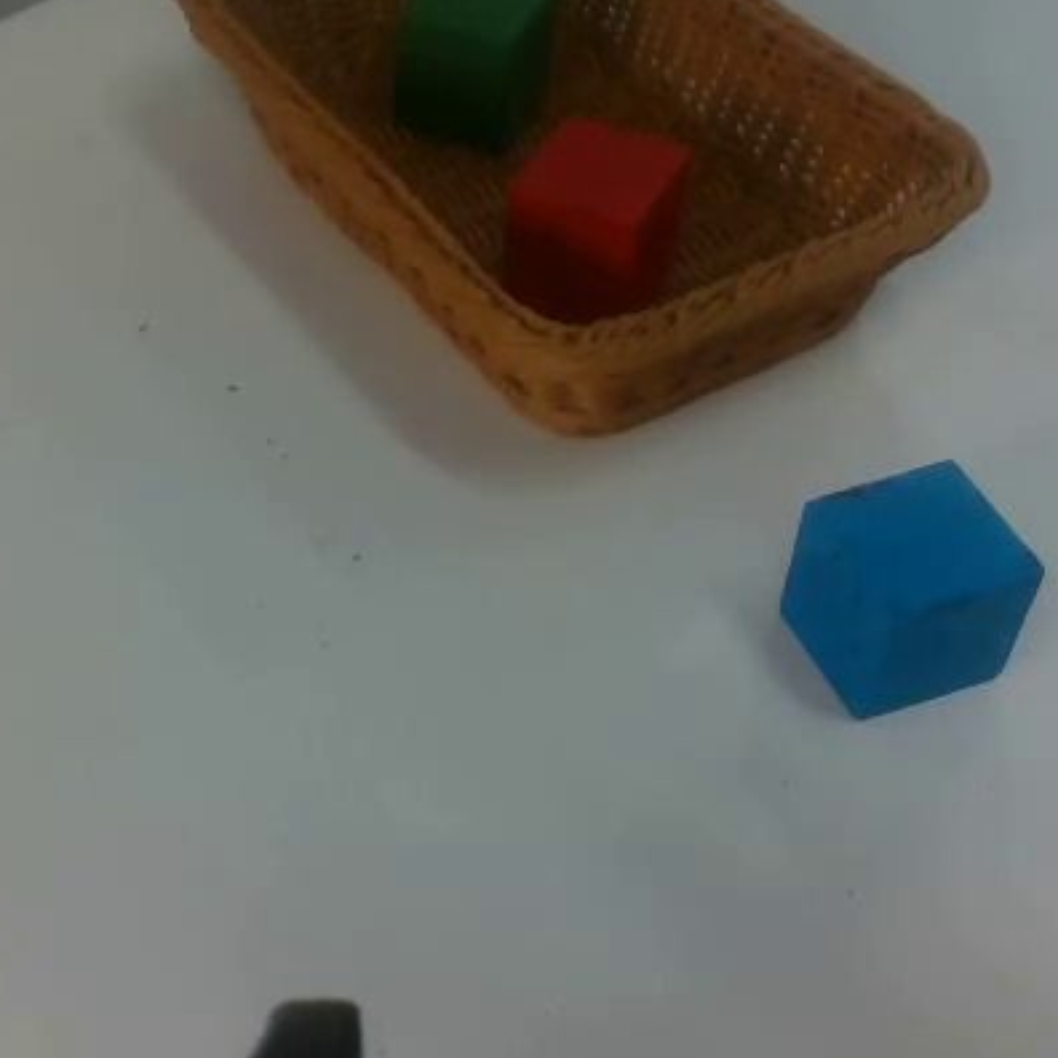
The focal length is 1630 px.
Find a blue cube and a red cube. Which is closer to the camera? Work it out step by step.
Blue cube: pixel (915, 583), depth ≈ 46.4 cm
Red cube: pixel (599, 196), depth ≈ 56.2 cm
Compare the depths: 46.4 < 56.2
Closer to the camera: blue cube
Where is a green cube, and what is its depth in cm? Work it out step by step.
Position in the image: (476, 44)
Edges: (400, 61), (549, 72)
Span in the image = √((549 - 400)² + (72 - 61)²) = 149 px
Physical span ≈ 6.3 cm
Depth = focal length × physical span / span in the image = 1630 × 6.3 / 149 = 68.9 cm
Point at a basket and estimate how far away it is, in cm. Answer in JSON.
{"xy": [832, 174], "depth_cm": 61.7}
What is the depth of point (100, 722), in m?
0.499
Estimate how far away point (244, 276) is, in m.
0.637
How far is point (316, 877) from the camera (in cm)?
46.2
